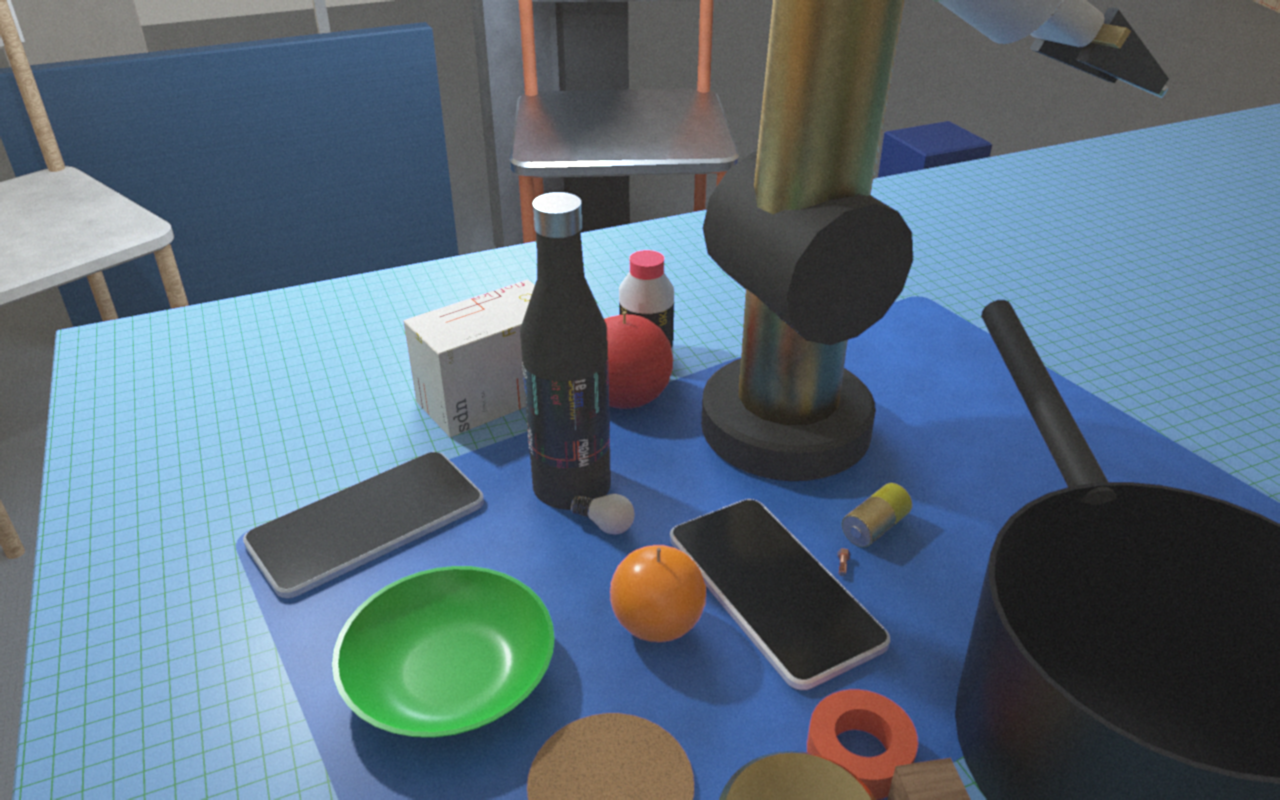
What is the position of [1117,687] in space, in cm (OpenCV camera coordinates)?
(28.8, 17.3, 60.6)

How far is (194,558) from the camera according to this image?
0.702 meters

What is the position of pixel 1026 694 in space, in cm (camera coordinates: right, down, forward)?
(18.9, 14.4, 49.0)

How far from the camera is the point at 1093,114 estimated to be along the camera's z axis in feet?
11.211

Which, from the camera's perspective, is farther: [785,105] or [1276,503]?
[1276,503]

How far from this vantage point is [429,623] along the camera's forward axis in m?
0.646

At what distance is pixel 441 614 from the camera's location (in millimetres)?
651

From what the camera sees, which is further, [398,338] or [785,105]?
[398,338]

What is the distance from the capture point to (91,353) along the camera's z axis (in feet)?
3.014

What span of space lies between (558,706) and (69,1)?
3490 mm

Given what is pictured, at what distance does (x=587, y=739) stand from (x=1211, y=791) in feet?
1.025

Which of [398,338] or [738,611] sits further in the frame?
[398,338]

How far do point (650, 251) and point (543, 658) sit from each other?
393mm

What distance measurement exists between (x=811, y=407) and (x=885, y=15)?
11.21 inches

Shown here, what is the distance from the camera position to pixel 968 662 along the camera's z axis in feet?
1.854

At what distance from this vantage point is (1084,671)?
0.616 meters

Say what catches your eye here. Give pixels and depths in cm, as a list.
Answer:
- bolt [843,559]: 69.2 cm
- phone [360,523]: 71.9 cm

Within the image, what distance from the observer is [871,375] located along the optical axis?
88.8 centimetres
